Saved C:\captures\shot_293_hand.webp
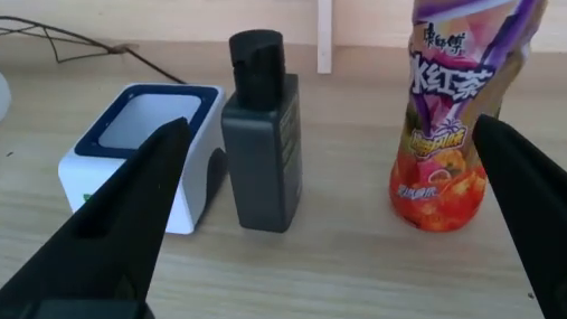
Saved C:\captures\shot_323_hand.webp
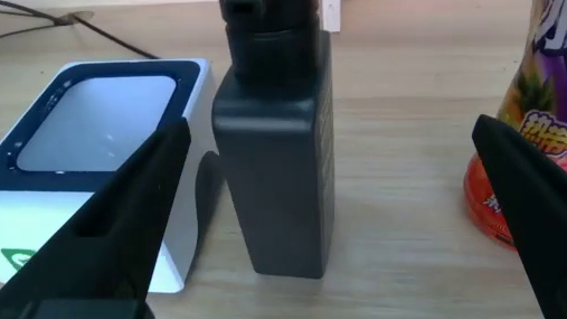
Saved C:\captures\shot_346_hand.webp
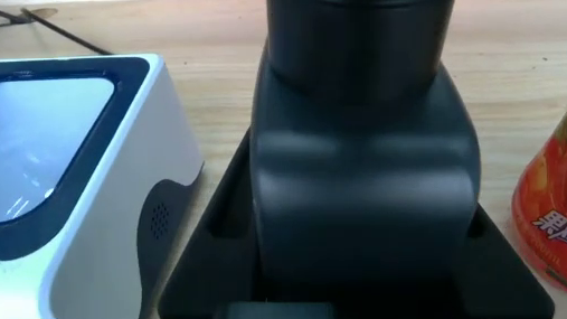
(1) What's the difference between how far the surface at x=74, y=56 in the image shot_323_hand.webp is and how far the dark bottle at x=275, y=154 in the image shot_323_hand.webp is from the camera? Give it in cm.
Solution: Just about 27.5 cm.
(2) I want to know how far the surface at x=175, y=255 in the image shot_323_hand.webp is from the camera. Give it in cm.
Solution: Looks like 16.9 cm.
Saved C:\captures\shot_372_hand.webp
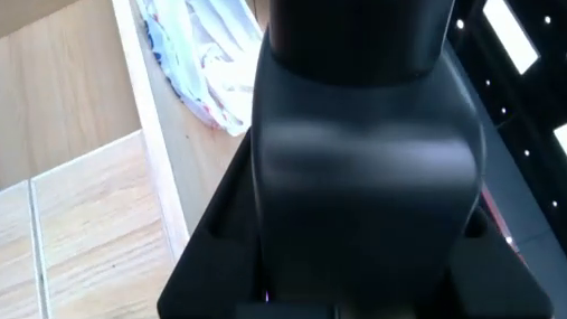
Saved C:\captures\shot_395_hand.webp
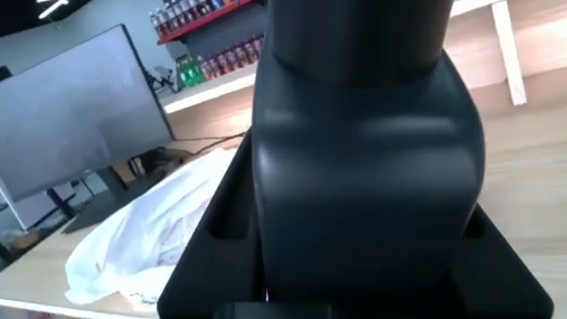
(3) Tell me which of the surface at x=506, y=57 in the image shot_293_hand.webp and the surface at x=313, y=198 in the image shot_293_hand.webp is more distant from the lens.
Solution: The surface at x=313, y=198 in the image shot_293_hand.webp is the more distant one.
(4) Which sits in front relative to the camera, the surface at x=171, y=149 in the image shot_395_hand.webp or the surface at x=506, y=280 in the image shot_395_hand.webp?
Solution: The surface at x=506, y=280 in the image shot_395_hand.webp is nearer the lens.
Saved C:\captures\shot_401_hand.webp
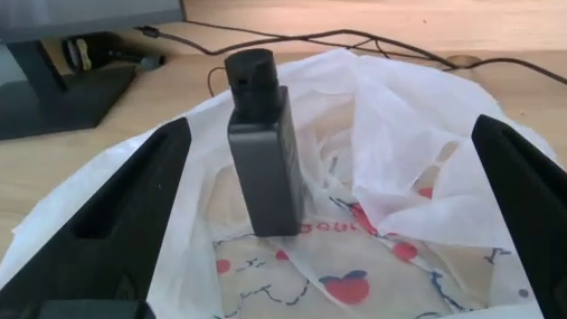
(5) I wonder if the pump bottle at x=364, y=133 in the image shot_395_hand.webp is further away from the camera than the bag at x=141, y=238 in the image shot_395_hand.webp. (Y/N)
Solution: N.
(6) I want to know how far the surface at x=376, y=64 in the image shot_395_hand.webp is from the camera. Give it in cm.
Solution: Roughly 5.8 cm from the viewpoint.
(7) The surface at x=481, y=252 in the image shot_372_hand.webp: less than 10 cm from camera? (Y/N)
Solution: Y.
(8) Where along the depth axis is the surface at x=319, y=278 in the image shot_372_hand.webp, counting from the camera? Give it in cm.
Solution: About 7.3 cm from the camera.
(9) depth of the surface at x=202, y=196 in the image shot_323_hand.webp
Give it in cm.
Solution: Its depth is about 20.1 cm.
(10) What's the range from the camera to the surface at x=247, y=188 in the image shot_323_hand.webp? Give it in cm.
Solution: Roughly 13.8 cm.
